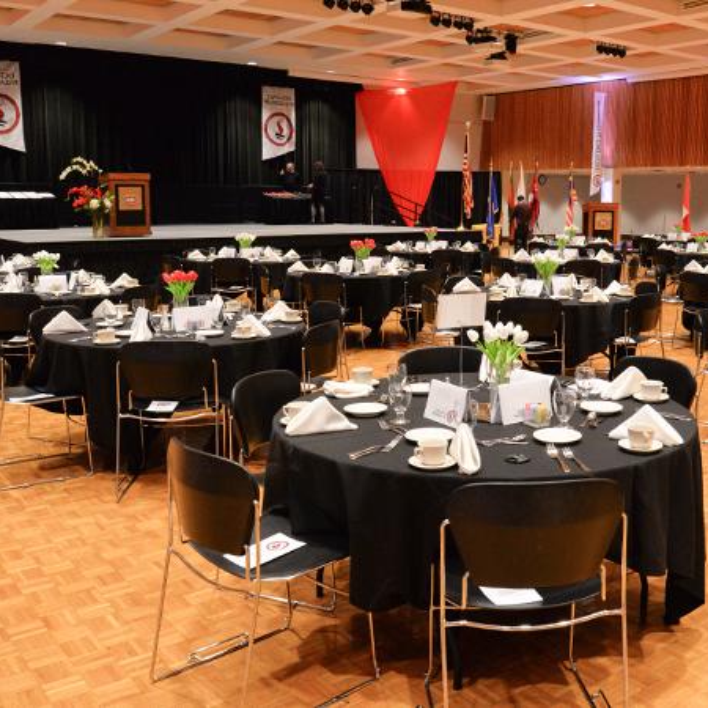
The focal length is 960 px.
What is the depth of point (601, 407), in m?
3.945
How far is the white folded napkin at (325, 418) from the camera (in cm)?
363.3
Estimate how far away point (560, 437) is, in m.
3.548
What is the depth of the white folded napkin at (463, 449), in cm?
321.9
